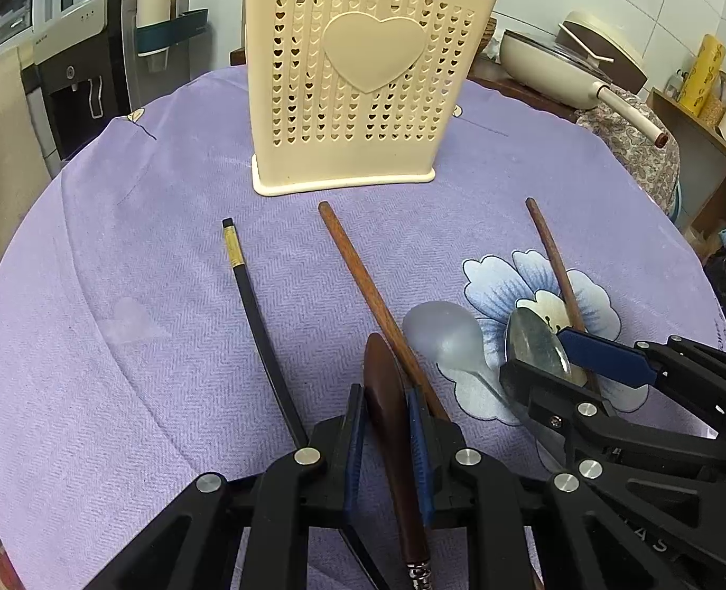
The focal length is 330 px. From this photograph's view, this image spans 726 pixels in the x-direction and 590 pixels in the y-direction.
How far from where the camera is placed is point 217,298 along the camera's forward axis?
0.488 feet

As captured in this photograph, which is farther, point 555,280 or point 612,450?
point 555,280

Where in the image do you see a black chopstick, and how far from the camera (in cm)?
(254, 314), 14.4 cm

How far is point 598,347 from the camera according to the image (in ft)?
0.408

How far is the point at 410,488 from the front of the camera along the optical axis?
0.328 ft

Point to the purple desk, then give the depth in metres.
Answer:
(121,266), 0.153 metres

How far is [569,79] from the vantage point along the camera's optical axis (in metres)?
0.462

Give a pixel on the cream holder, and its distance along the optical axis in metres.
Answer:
(354, 92), 0.159 metres

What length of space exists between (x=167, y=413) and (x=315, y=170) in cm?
16.4

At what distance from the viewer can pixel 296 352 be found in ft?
0.452

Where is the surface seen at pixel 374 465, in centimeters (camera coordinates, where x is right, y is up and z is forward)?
(0.4, -6.4, 11.1)

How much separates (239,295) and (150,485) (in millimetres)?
98

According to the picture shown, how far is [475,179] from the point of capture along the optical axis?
0.795ft

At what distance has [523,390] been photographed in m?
0.119

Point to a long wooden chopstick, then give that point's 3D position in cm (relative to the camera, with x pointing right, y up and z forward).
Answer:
[370, 298], at (0.3, -0.1, 15.5)

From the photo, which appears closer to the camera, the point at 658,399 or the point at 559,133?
the point at 658,399

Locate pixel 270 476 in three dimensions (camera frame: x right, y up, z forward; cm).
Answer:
(-2.4, -4.4, 6.9)

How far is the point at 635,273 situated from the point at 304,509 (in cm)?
28.0

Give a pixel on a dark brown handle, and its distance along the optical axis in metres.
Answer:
[393, 435], 0.110 metres

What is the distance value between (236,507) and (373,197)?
7.50 inches

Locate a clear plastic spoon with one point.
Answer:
[446, 337]

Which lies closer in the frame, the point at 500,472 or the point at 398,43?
the point at 500,472

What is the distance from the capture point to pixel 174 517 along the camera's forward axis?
5.1cm
